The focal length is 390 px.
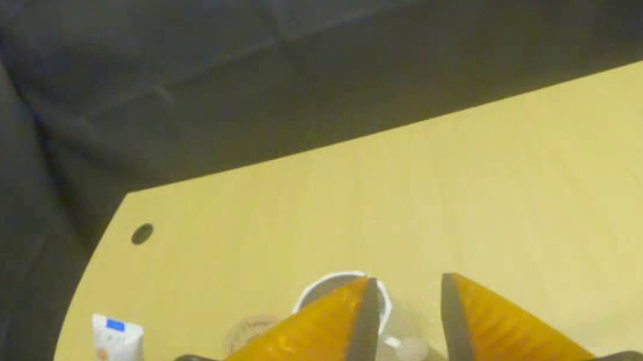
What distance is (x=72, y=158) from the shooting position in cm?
95.5

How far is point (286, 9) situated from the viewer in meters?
0.550

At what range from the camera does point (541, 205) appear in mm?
364

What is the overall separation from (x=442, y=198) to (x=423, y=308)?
16.2 centimetres

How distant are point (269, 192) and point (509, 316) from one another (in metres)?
0.490

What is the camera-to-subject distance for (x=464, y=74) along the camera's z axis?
559mm

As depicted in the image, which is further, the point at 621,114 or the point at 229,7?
the point at 229,7

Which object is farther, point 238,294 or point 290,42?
point 290,42

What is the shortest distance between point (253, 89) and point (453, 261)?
1.581ft

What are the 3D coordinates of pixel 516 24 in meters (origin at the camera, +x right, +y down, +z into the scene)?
(0.288, -0.271, 0.489)

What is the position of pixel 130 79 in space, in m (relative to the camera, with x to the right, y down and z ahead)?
(-0.415, -0.226, 0.724)

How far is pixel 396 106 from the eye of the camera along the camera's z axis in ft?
2.035

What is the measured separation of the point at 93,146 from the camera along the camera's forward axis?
894 mm

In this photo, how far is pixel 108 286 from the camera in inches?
20.22

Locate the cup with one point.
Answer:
(333, 286)

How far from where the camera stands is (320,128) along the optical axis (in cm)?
68.5

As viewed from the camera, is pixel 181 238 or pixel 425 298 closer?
pixel 425 298

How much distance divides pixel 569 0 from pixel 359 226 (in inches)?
19.67
